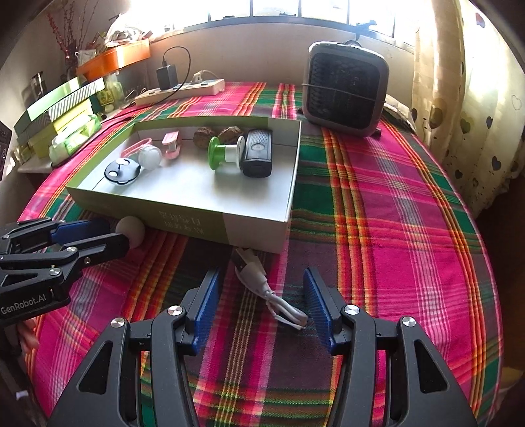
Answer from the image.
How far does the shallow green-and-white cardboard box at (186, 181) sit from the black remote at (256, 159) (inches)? My estimate is 2.8 in.
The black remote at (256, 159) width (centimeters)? That'd be about 2.6 cm.
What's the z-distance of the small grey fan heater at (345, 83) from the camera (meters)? I'd estimate 0.197 m.
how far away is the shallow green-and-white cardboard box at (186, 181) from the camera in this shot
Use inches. I'd estimate 7.3 in.
